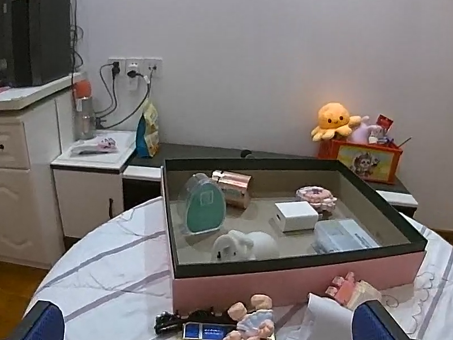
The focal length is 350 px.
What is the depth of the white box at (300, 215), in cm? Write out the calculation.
Physical size ≈ 5.7 cm
Edges: (275, 218), (318, 214)
Size in pixels = √((318 − 275)² + (218 − 214)²) = 43 px
Depth = focal length × physical size ÷ size in pixels = 350 × 5.7 ÷ 43 = 46.4 cm
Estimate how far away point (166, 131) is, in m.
1.572
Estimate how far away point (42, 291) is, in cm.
32.2
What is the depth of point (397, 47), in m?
1.268
